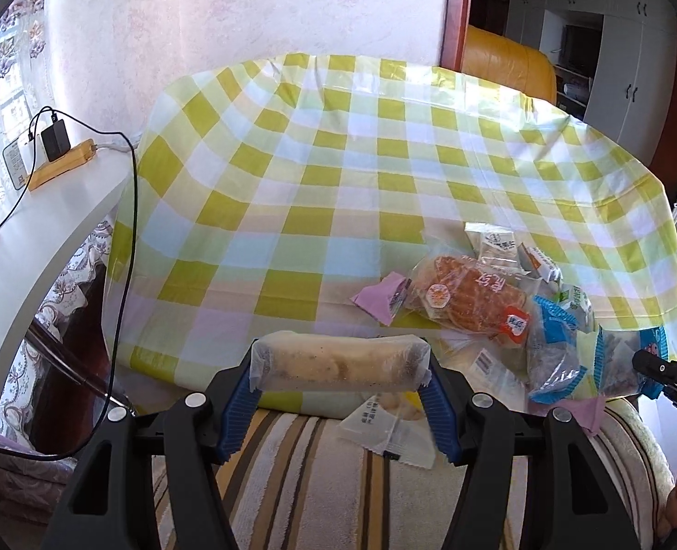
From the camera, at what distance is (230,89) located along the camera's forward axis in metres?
0.382

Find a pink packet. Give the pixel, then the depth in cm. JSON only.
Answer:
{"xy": [379, 296], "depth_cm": 22.8}

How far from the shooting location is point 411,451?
141mm

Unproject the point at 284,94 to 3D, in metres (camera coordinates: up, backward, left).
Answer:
(0.367, -0.490, 0.111)

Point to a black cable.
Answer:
(134,236)

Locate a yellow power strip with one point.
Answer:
[62,164]

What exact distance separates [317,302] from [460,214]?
0.240 m

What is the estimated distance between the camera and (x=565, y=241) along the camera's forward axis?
13.43 inches

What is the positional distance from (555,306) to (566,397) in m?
0.081

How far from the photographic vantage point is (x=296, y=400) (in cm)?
20.1

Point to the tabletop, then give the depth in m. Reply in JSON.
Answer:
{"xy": [339, 161], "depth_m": 0.443}

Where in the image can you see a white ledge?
(40, 225)

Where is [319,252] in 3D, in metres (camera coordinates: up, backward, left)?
(0.024, -0.305, 0.020)

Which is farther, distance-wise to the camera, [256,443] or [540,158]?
[540,158]

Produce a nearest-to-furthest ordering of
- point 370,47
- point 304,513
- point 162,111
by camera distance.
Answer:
1. point 304,513
2. point 162,111
3. point 370,47

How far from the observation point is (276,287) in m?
0.272

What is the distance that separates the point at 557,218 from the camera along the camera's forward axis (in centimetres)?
37.9

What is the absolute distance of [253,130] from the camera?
1.374 feet

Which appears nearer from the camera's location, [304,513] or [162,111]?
[304,513]

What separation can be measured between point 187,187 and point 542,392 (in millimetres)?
429

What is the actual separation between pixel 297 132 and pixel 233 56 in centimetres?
48.3

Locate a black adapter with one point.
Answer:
(55,139)

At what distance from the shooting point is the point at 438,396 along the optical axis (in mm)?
81
